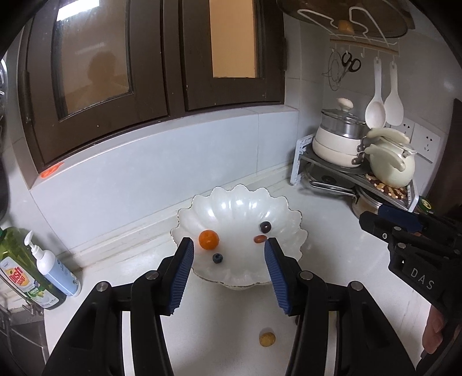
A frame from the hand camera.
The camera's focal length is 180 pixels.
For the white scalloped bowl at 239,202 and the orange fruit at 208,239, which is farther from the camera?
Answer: the white scalloped bowl
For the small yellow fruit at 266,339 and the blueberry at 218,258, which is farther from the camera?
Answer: the blueberry
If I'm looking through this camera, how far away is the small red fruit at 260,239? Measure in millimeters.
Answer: 393mm
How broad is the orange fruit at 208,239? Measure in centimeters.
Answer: 4.7cm
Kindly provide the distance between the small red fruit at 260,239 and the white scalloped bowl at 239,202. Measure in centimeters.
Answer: 12.2cm
